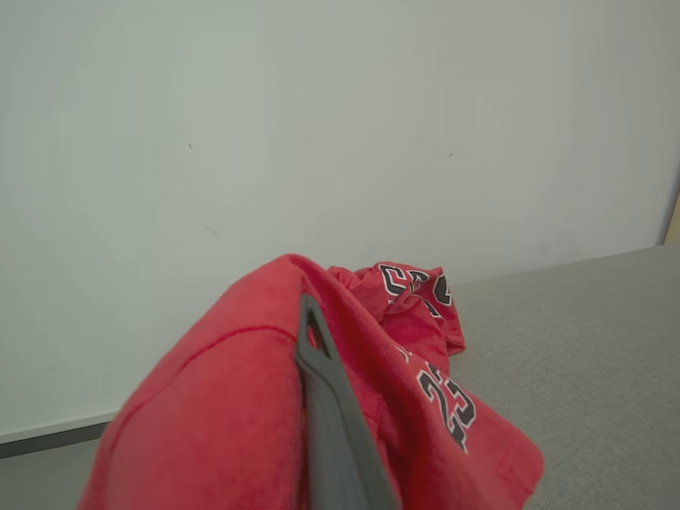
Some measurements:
What depth would a depth sensor at the camera report for the surface at column 607, row 262? I need it in cm.
57.8 centimeters
How far back from the lens is the surface at column 32, row 460? I need it in cm.
60.3 centimeters
Find the real distance, not the image one, between the surface at column 570, row 194 and the surface at column 388, row 239. I need it in cm.
50.5 centimeters
Tell me if the surface at column 570, row 194 is beyond 70 centimeters from the camera. Write 1 for yes and 0 for no.
1
Please tell me the depth of the surface at column 666, row 211 as seen from the camera. I need it in cm.
111.5 centimeters
